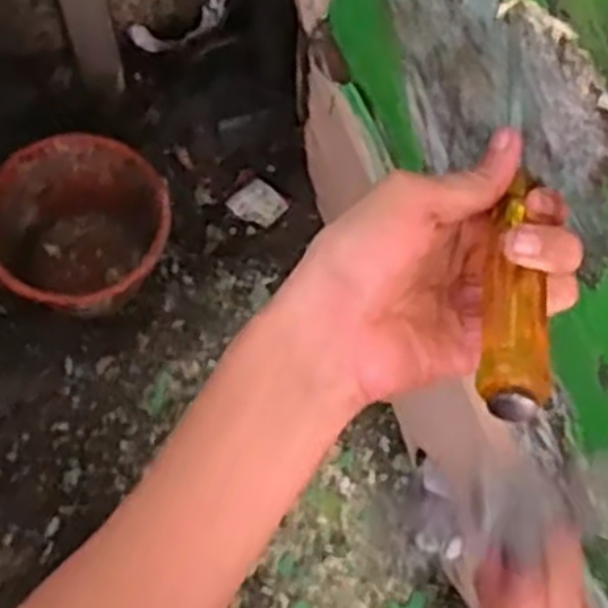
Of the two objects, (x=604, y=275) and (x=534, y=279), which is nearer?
(x=534, y=279)

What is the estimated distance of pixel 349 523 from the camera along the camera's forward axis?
1.465 metres

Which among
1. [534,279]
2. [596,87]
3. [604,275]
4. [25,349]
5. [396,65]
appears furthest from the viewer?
[25,349]

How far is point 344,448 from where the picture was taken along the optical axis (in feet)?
4.930

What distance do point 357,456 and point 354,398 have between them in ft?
3.732

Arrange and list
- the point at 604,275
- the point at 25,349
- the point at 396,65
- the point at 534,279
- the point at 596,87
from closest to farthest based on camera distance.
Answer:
the point at 534,279 < the point at 596,87 < the point at 604,275 < the point at 396,65 < the point at 25,349

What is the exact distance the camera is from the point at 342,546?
1.449 metres

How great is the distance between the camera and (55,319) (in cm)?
151.3

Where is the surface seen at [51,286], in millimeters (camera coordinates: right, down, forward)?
(-409, -29, 1565)

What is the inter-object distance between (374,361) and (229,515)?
8.3cm

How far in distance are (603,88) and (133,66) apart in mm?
1373

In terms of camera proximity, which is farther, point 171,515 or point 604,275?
point 604,275

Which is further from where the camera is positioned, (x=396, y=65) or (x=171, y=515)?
(x=396, y=65)

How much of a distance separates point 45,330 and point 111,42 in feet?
1.569

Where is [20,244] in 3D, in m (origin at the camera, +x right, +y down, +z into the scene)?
(-0.448, -0.095, 1.518)

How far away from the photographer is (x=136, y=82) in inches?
65.59

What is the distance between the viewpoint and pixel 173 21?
168.3cm

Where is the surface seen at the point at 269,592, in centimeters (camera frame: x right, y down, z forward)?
(-5.0, 41.1, 140.7)

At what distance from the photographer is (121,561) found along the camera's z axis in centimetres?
38.6

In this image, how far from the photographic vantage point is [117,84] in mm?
1623

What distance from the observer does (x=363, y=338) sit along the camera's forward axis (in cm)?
37.1

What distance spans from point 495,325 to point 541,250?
0.034 meters

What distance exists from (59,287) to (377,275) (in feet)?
4.179
